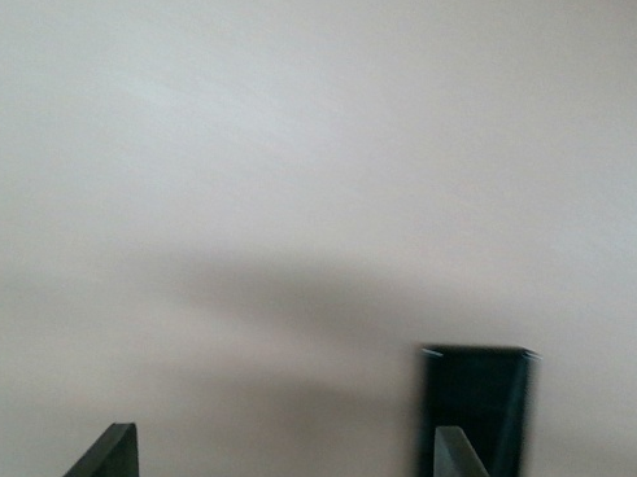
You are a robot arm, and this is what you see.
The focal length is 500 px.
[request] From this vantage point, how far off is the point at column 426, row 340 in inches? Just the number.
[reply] 12.5
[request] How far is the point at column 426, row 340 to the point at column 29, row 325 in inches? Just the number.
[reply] 9.6
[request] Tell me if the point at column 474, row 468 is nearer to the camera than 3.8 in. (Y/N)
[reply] N.
